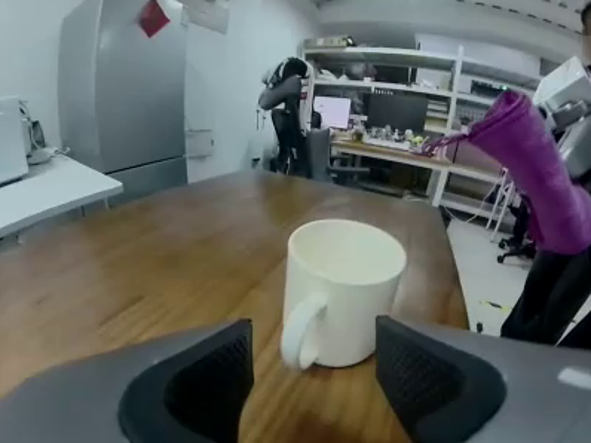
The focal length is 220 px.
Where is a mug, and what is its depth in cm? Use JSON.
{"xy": [340, 290], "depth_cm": 12.7}
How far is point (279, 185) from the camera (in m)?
0.608
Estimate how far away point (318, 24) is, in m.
3.009
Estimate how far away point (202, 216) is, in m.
0.384
